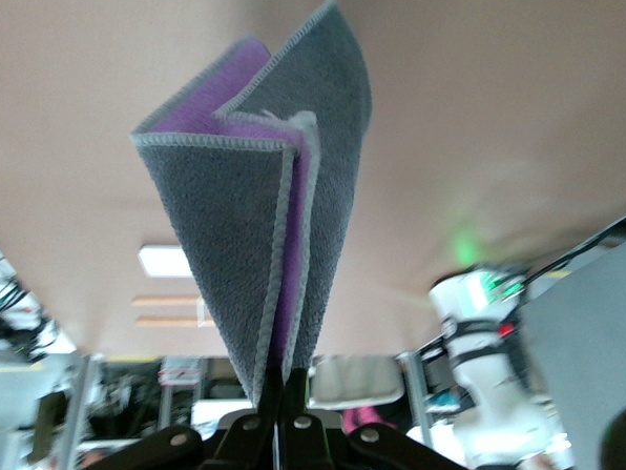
[request] The rack at (170, 301) and the towel at (259, 227): which of them is farther from the lens?
(a) the rack
(b) the towel
[reply] (a)
[request] depth of pixel (563, 158)
(a) 0.60 meters
(b) 1.69 meters
(c) 2.83 meters
(d) 1.00 meters
[reply] (a)
[request] Is pixel (71, 29) at a shallower depth than pixel (388, 315)?
(a) Yes
(b) No
[reply] (a)
[request] What's the distance to pixel (408, 353) from the camera position?
(a) 0.80 meters
(b) 4.79 meters
(c) 1.45 meters
(d) 2.64 meters
[reply] (c)
[request] What's the range from the camera to pixel (395, 2)?
(a) 0.92 meters
(b) 0.61 meters
(c) 0.41 meters
[reply] (c)
[request] Between pixel (400, 261) and pixel (257, 238), what's closest to the camera?
(a) pixel (257, 238)
(b) pixel (400, 261)
[reply] (a)
